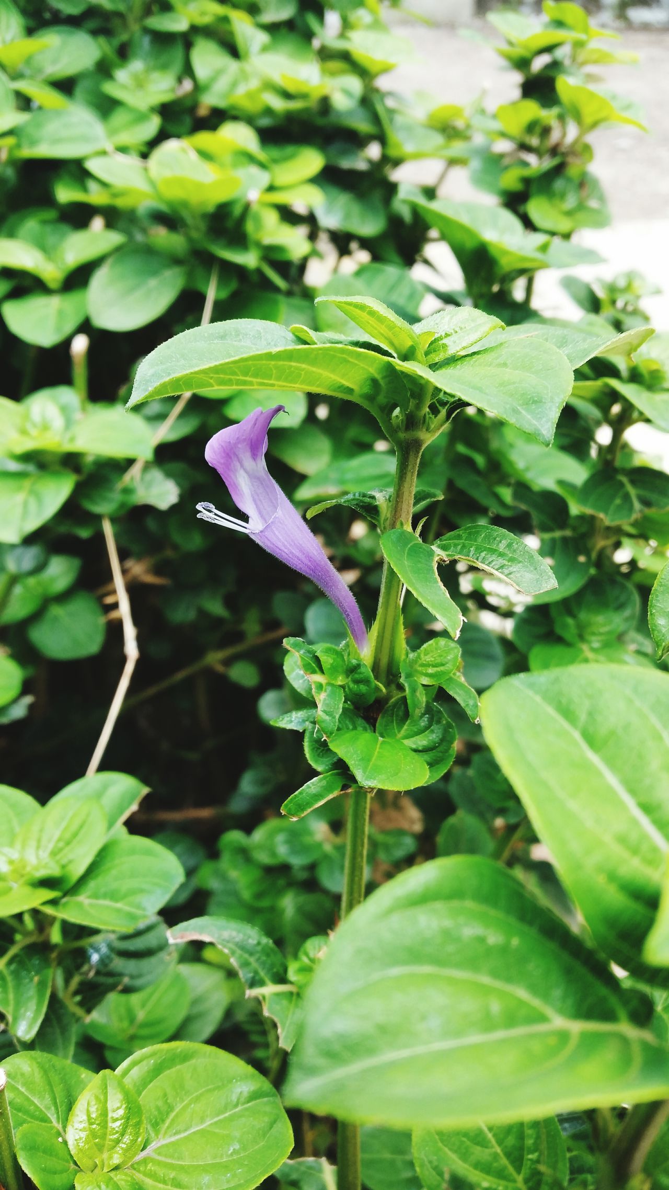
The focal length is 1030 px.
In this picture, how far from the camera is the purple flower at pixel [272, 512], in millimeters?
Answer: Its depth is about 200 mm.
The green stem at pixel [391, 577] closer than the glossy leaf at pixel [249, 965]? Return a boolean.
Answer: true
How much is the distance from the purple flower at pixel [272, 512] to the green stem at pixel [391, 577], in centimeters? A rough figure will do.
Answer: approx 3 cm
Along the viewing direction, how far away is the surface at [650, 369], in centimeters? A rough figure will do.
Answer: It's roughly 29 cm from the lens.
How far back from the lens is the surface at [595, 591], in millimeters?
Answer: It's about 313 mm away.
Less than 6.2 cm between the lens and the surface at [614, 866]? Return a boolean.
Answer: false
